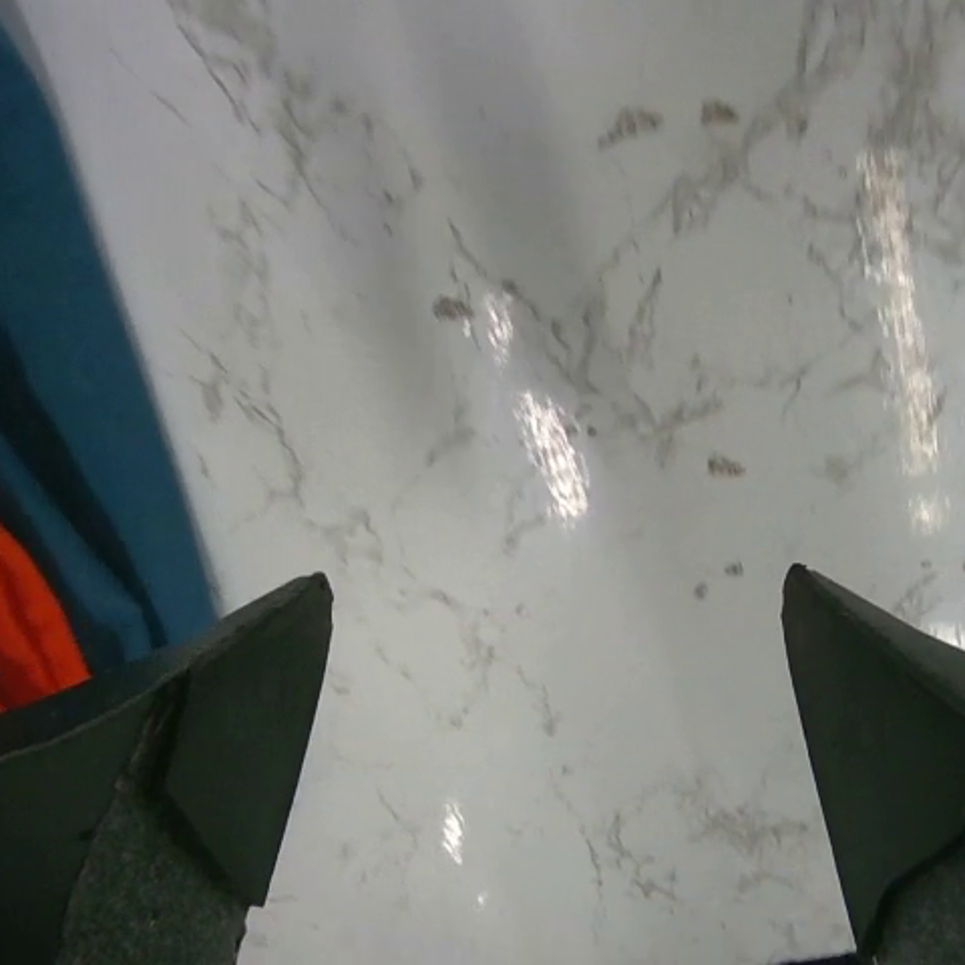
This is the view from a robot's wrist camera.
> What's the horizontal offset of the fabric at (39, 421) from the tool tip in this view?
About 14.0 cm left.
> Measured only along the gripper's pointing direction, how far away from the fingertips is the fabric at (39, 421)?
Something like 6.8 cm.
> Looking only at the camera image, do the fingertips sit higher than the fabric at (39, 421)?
No.
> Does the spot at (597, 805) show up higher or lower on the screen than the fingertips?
The spot at (597, 805) is lower in the frame.
